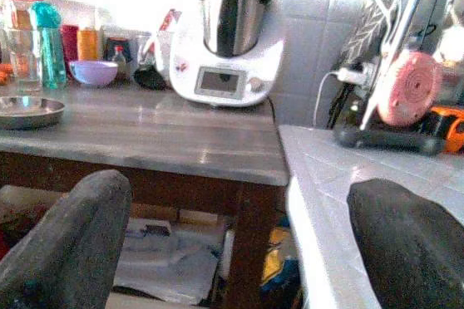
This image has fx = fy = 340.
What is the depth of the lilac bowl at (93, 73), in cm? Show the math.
Physical span ≈ 12.4 cm
Opposite edges: (71, 73), (116, 73)
Span in pixels = 116 − 71 = 45 px
Depth = focal length × physical span / span in pixels = 340 × 12.4 / 45 = 93.7 cm
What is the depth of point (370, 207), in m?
0.09
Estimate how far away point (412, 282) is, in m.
0.07
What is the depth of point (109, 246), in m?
0.09
